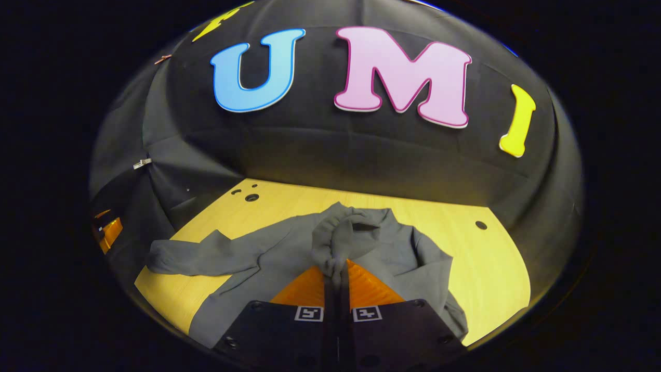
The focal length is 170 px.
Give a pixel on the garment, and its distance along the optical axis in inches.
[383, 249], 13 inches
